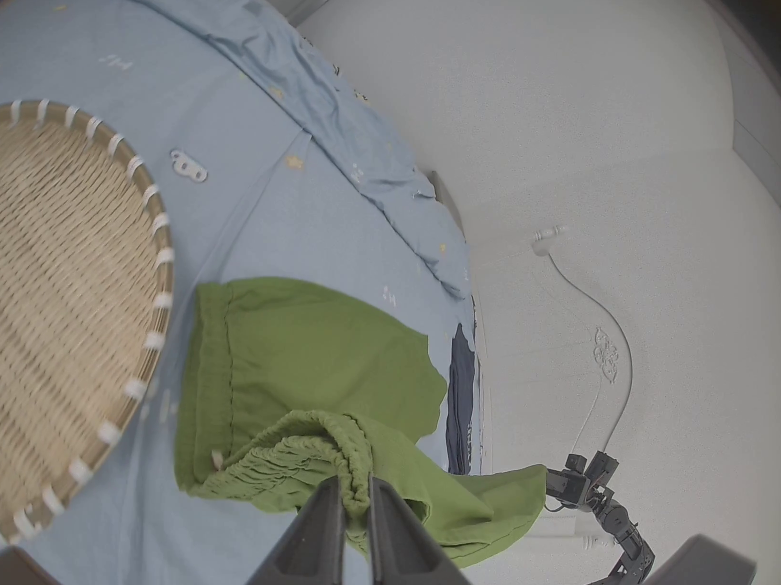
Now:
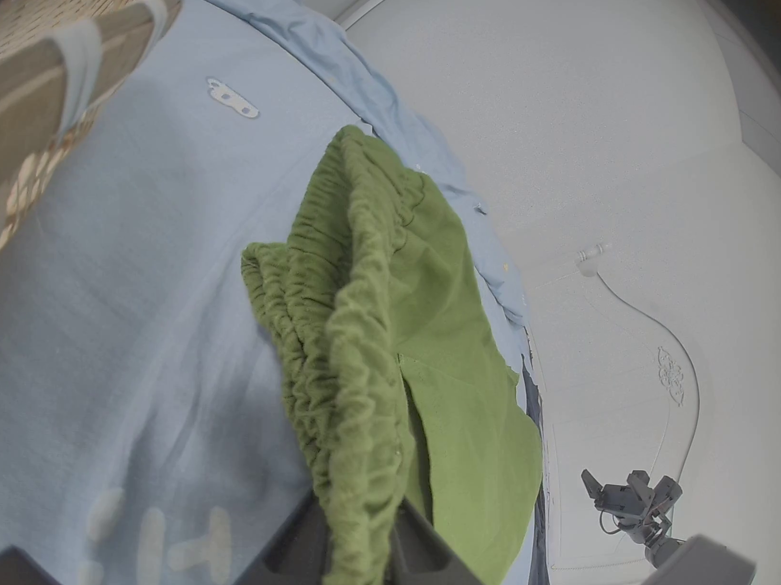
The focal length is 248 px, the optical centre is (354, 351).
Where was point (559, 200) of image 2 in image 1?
[526, 179]
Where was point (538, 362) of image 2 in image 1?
[482, 330]
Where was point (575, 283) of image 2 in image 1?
[526, 261]
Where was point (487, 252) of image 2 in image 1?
[422, 235]
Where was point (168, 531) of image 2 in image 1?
[177, 397]
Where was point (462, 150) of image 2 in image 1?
[430, 126]
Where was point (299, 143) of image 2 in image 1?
[236, 192]
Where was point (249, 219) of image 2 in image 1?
[204, 265]
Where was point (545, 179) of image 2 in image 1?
[513, 158]
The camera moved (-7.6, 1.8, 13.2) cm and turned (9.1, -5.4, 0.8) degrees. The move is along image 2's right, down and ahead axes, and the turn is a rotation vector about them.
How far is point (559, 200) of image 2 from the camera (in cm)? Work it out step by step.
Match in image 1: (526, 179)
Lens distortion: too large to triangulate
Estimated depth ≈ 113.6 cm
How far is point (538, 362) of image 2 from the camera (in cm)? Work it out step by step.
Match in image 1: (482, 330)
Lens distortion: too large to triangulate
Estimated depth ≈ 92.6 cm
